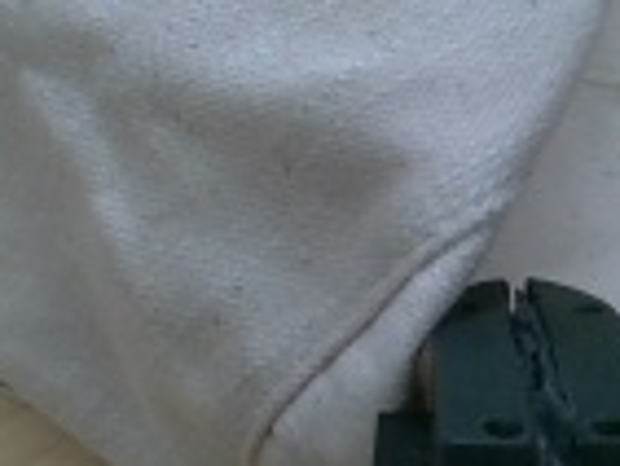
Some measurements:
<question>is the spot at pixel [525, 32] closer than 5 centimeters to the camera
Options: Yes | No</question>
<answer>No</answer>
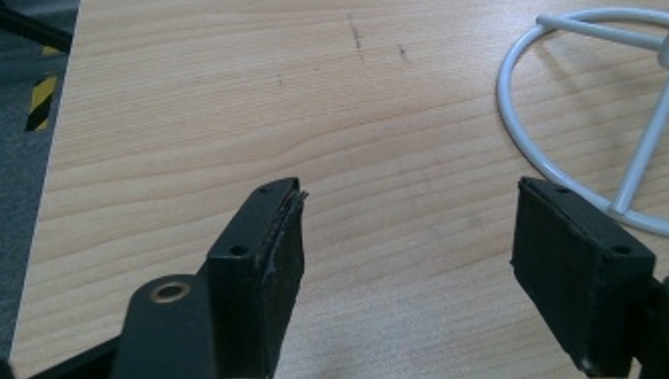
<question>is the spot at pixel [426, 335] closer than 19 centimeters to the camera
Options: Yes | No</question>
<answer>Yes</answer>
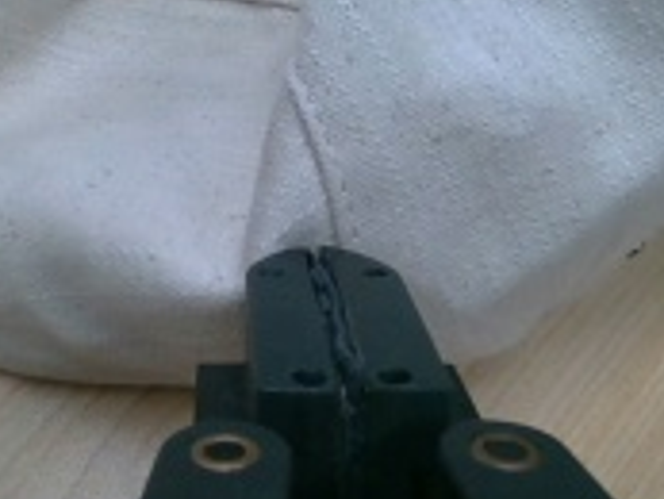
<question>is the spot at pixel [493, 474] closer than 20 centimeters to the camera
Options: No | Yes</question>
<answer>Yes</answer>
